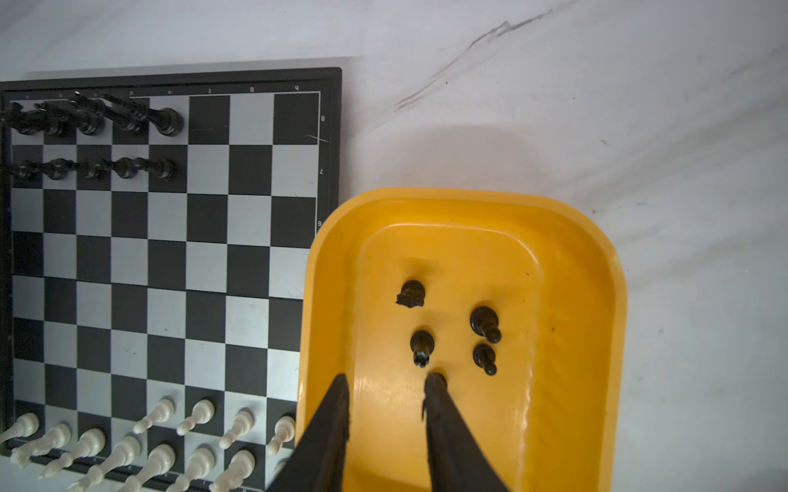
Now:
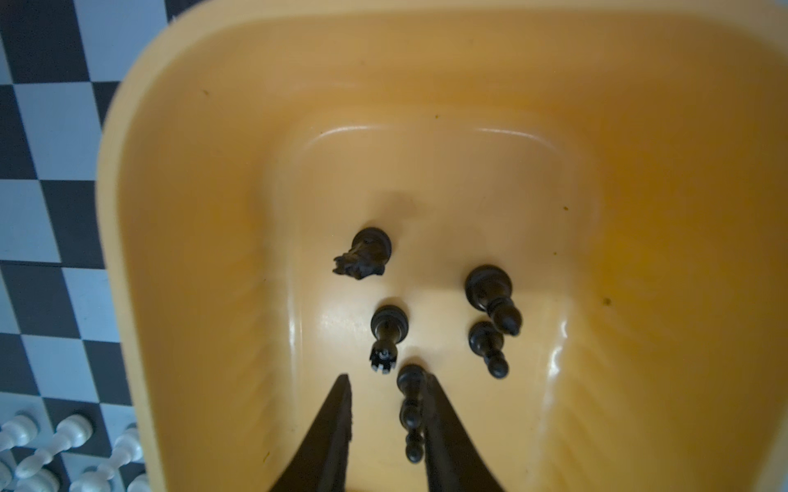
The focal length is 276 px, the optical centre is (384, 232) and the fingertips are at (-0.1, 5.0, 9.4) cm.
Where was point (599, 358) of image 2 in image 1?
[555, 369]
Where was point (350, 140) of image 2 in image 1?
[402, 230]
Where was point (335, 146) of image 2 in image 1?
[394, 233]
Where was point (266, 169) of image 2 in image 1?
[355, 244]
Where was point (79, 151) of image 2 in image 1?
[257, 229]
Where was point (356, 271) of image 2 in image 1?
[408, 302]
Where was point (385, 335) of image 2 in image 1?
[421, 346]
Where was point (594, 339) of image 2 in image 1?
[551, 356]
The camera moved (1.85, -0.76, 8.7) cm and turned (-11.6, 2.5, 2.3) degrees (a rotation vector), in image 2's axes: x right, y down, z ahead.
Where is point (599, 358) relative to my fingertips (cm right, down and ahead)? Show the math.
In image 1: (555, 369)
Lens distortion: small
With the camera's turn undone = (555, 369) rotated by (11.6, -2.5, -2.3) degrees = (531, 297)
Disparity in x = 531 − 599 = -68 px
Pixels from centre = 531 − 384 = 147 px
Depth = (focal length × move right − pixels from centre × move ahead) / disparity = (276 × 1.85 − 147 × 8.7) / (-68) = (510.6 − 1278.9) / (-68) = -768.3 / (-68) = 11.3 cm
Right of the camera ≈ 8.9 cm
Down from the camera ≈ 4.8 cm
Offset = (right, down, depth) − fingertips = (8.9, 4.8, 11.3) − (-0.1, 5.0, 9.4) = (9.0, -0.2, 1.9) cm
Would closing now pinch that exact spot? no
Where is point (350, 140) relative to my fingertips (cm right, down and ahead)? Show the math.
In image 1: (402, 230)
Lens distortion: small
With the camera's turn undone = (402, 230) rotated by (11.6, -2.5, -2.3) degrees = (389, 173)
Disparity in x = 389 − 350 = 39 px
Pixels from centre = 389 − 384 = 5 px
Depth = (focal length × move right − pixels from centre × move ahead) / disparity = (276 × 1.85 − 5 × 8.7) / 39 = (510.6 − 43.5) / 39 = 467.1 / 39 = 12.0 cm
Right of the camera ≈ -1.4 cm
Down from the camera ≈ -3.7 cm
Offset = (right, down, depth) − fingertips = (-1.4, -3.7, 12.0) − (-0.1, 5.0, 9.4) = (-1.3, -8.7, 2.6) cm
Would closing now pinch that exact spot? no
